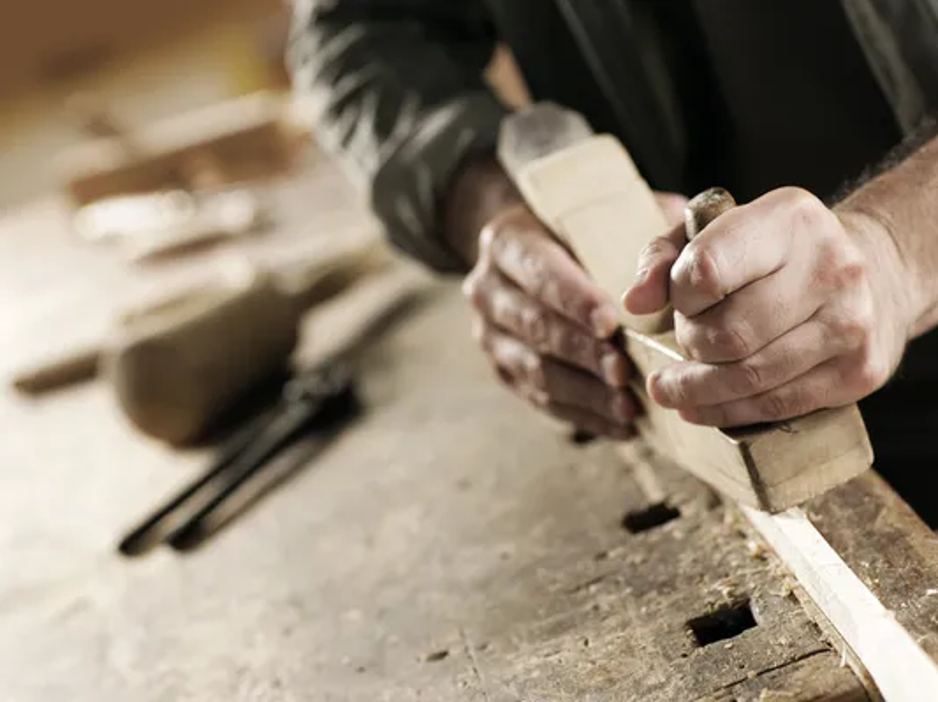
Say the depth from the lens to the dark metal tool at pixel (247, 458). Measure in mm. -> Approximately 792 millimeters
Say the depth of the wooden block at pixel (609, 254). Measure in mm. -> Approximately 616 millimeters
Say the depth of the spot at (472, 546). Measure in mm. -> Approximately 662 millimeters
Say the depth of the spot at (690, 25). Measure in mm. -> Approximately 750 millimeters
